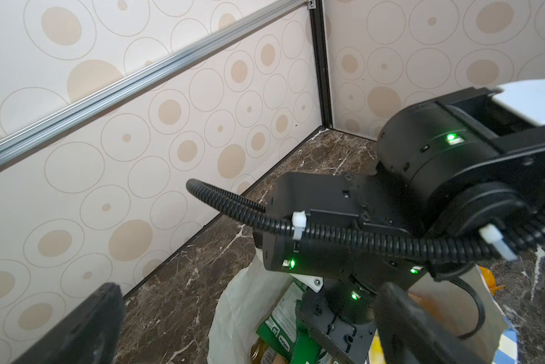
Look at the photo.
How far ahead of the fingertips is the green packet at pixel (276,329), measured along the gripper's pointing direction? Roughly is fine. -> Depth-wise, along the approach, the green packet at pixel (276,329) lies in front of the fingers by 17 centimeters.
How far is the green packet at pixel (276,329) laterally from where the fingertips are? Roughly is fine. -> To line the gripper up with the green packet at pixel (276,329), it needs to move 4 centimeters to the right.
